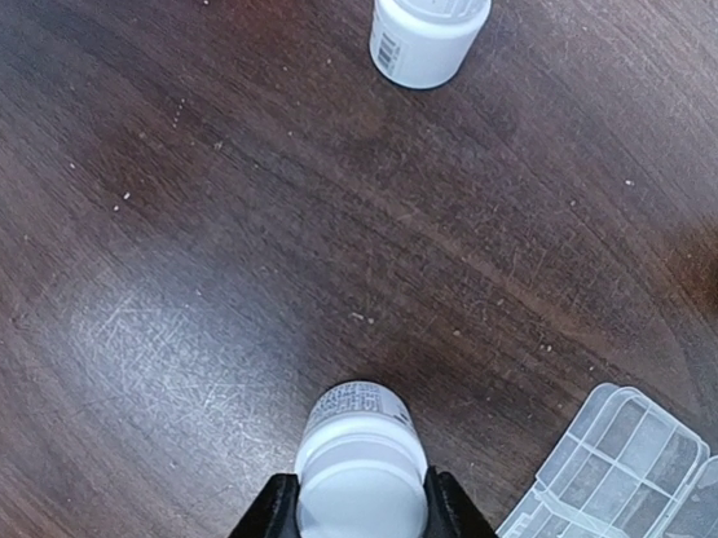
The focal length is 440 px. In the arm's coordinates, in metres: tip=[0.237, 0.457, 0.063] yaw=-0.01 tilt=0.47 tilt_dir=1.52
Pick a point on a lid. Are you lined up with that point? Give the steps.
Lid: pixel (364, 512)
Going straight down, the gripper lands at: (361, 492)
Error right in the image ≈ 0.000 m
Error up in the image ≈ 0.001 m
Image right, in the arm's axes = (cos(yaw), sin(yaw)) = (cos(-0.01), sin(-0.01)) = (1.000, -0.010)
Image up, in the arm's axes = (-sin(yaw), cos(yaw)) = (0.010, 1.000)
Move = error right · image right + error up · image up = 0.000 · (1.000, -0.010) + 0.001 · (0.010, 1.000) = (0.000, 0.001) m
New position = tip + move = (0.237, 0.457) + (0.000, 0.001) = (0.237, 0.458) m
Length of the move = √(0.000² + 0.001²) = 0.001 m
Lined up (within 0.02 m)? 0.001 < 0.02, so yes
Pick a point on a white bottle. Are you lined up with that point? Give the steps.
White bottle: pixel (432, 1)
Going straight down, the gripper lands at: (361, 492)
Error right in the image ≈ 0.019 m
Error up in the image ≈ 0.115 m
Image right, in the arm's axes = (cos(yaw), sin(yaw)) = (cos(-0.01), sin(-0.01)) = (1.000, -0.010)
Image up, in the arm's axes = (-sin(yaw), cos(yaw)) = (0.010, 1.000)
Move = error right · image right + error up · image up = 0.019 · (1.000, -0.010) + 0.115 · (0.010, 1.000) = (0.020, 0.115) m
New position = tip + move = (0.237, 0.457) + (0.020, 0.115) = (0.257, 0.572) m
Length of the move = √(0.020² + 0.115²) = 0.117 m
Lined up (within 0.02 m)? 0.117 ≥ 0.02, so no
